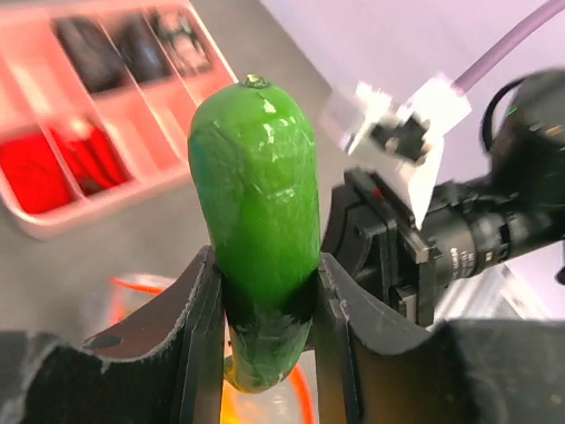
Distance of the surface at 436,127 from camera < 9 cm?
no

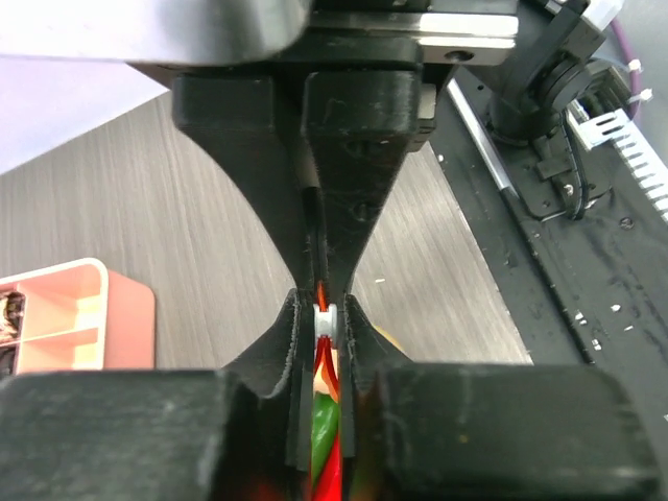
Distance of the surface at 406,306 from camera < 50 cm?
yes

